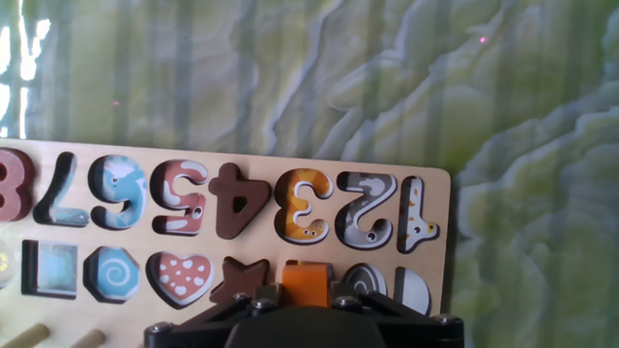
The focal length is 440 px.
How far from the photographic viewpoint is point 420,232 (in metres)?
0.271

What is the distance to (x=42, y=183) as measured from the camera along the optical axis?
0.281 meters

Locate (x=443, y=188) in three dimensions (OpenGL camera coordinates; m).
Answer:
(0.080, -0.012, -0.268)

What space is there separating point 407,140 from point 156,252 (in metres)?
0.175

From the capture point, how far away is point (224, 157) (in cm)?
27.5

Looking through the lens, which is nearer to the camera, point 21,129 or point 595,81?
point 595,81

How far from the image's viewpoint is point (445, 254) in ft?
0.905

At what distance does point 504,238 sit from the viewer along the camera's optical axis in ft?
0.897

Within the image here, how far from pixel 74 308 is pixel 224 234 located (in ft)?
0.378

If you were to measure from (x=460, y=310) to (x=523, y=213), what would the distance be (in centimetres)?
7.3

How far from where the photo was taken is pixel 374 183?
0.892ft

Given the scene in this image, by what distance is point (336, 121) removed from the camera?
0.276 m

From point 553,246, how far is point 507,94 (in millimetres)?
98

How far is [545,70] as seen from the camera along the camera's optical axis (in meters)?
0.266

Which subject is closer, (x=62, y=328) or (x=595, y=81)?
(x=595, y=81)

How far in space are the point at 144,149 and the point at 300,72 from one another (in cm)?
11.0

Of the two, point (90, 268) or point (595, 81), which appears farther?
point (90, 268)

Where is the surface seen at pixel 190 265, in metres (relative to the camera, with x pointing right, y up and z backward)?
(-0.079, -0.062, -0.284)

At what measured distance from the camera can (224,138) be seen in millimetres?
281

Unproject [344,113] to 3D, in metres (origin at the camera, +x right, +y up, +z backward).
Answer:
(0.020, 0.036, -0.275)

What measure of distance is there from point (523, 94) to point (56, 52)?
0.296m
